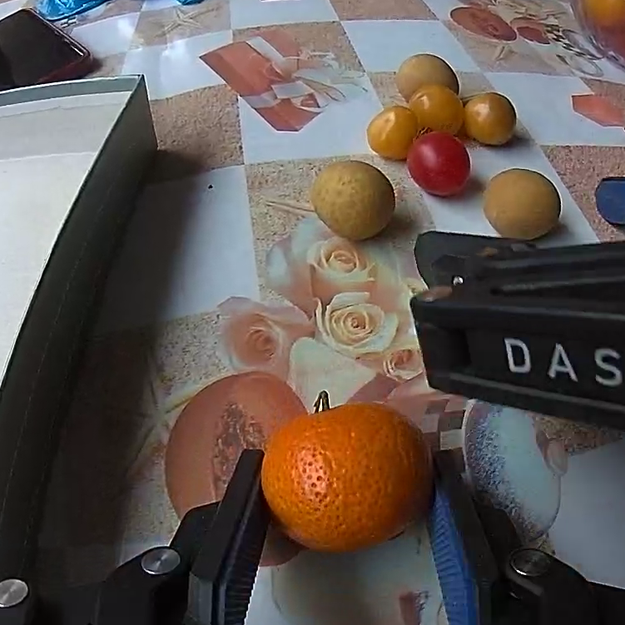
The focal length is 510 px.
Looking at the phone near <21, 52> and the yellow tomato near <391, 131>, the one further back is the phone.
The true width of the big orange near <344, 476> is 3.5cm.
The camera sees the big orange near <344, 476> at a depth of 9.8cm.
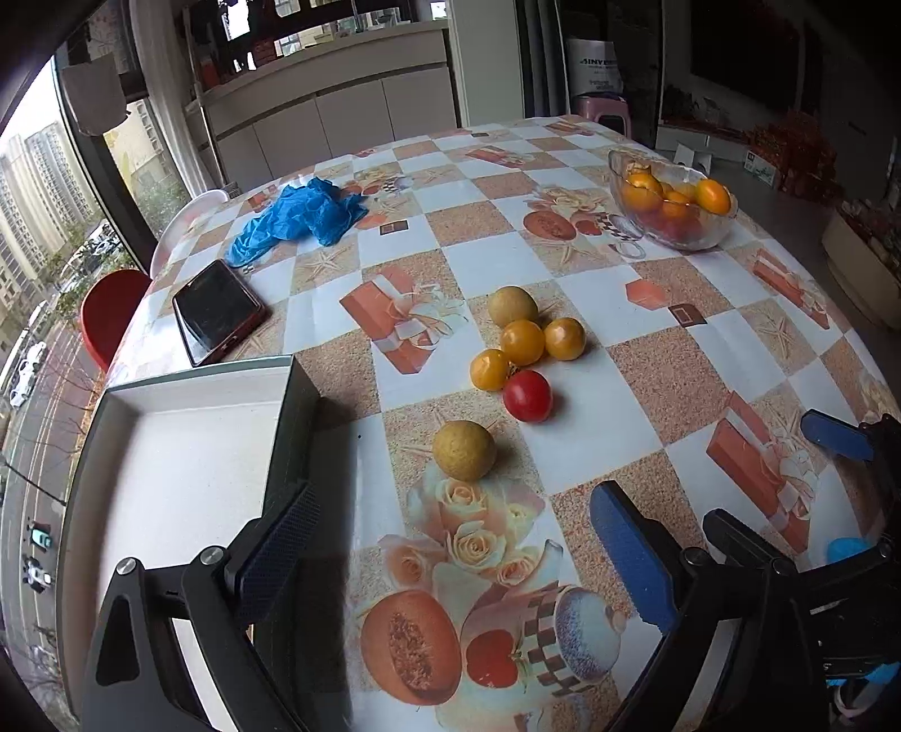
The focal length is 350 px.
Looking at the red tomato near <527, 392> and the small orange fruit near <714, 199>, the one further back is the small orange fruit.
The true width of the yellow-green fruit near <464, 451> is 2.6cm.
The camera sees the yellow-green fruit near <464, 451> at a depth of 13.5cm.
